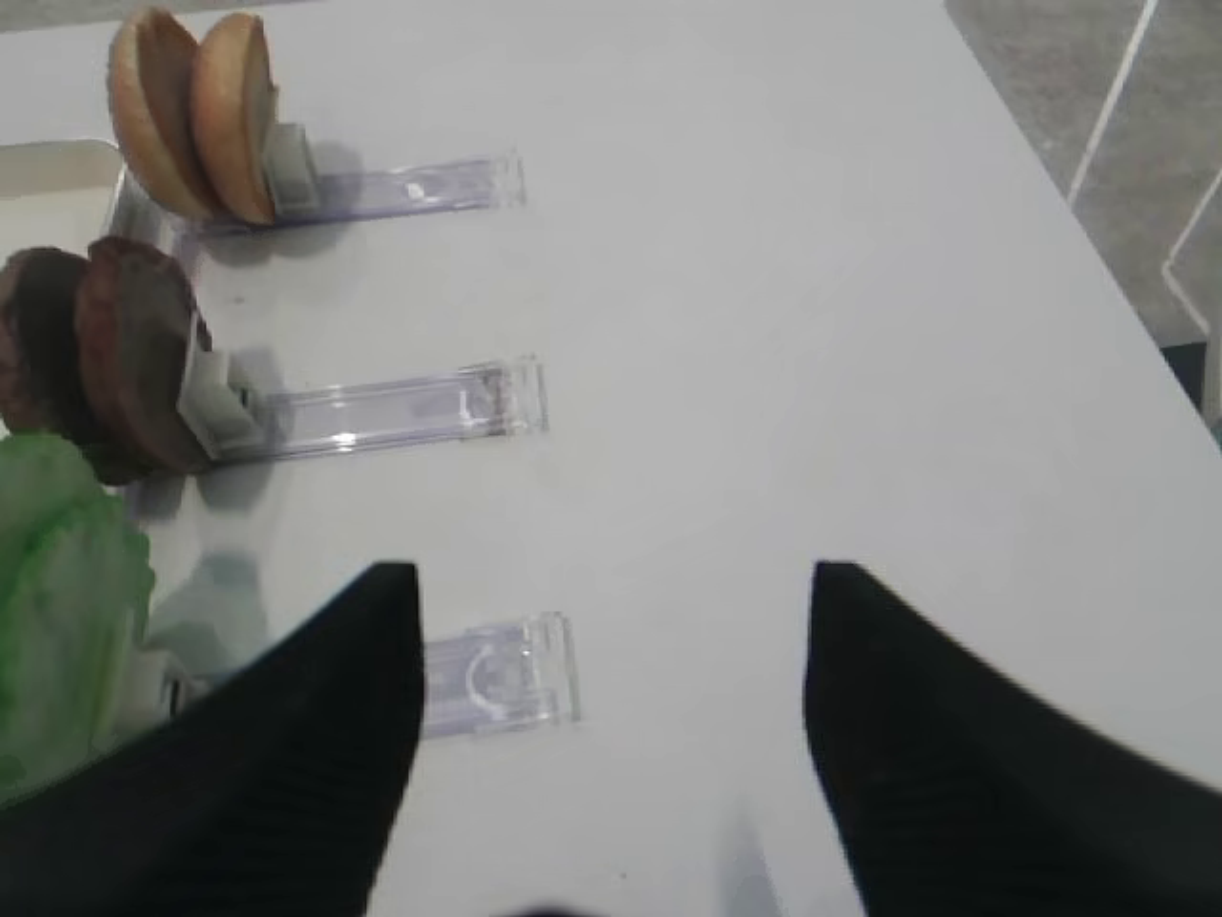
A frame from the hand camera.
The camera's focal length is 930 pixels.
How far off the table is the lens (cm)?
32.1cm
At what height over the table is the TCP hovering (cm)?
20.8cm
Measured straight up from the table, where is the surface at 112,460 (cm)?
3.4cm
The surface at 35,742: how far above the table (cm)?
7.5cm
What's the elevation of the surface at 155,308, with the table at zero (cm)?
7.0cm
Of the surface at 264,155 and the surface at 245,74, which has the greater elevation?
the surface at 245,74
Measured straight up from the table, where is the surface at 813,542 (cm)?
0.0cm
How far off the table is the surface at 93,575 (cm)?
6.7cm
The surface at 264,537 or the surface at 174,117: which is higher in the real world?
the surface at 174,117
